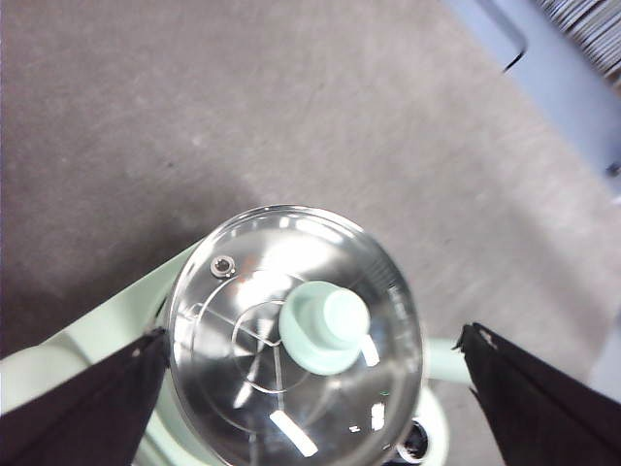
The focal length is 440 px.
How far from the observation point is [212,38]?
496mm

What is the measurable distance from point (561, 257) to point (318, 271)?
1.542ft

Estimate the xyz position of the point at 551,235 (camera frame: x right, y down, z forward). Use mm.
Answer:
(331, 3, 627)

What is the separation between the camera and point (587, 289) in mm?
614

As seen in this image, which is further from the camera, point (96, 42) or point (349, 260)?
point (96, 42)

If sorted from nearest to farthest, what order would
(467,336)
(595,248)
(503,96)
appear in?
(467,336)
(595,248)
(503,96)

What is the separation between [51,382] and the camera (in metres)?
0.237

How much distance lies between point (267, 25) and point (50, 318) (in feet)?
1.337

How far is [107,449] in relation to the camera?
0.094 m

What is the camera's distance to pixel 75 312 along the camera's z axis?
33.3 centimetres

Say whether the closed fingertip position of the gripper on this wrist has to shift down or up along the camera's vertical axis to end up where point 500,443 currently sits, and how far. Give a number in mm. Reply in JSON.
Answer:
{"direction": "down", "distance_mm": 20}

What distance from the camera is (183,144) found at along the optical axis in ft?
1.403

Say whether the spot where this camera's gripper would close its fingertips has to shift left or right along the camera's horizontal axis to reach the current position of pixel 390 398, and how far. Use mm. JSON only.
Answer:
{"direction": "right", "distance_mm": 43}

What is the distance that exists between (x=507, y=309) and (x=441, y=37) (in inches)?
17.25

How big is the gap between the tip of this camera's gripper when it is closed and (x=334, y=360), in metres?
0.109

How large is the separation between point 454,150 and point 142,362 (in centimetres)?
56.8

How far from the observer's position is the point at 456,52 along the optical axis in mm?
705

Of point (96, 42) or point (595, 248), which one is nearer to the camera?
point (96, 42)

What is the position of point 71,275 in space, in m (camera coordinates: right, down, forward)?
(-0.190, 0.032, 0.342)

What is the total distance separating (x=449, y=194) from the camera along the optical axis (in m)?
0.567

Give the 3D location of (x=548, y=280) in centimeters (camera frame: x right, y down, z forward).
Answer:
(30.5, 6.2, 58.6)

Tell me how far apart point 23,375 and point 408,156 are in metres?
0.459

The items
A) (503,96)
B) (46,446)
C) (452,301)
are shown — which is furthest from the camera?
(503,96)

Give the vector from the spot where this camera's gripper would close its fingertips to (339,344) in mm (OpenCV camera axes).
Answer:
(10, 25, 94)

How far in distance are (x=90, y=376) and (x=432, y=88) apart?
2.068ft

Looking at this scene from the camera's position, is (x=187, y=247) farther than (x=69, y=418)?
Yes

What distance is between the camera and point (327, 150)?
0.505 metres
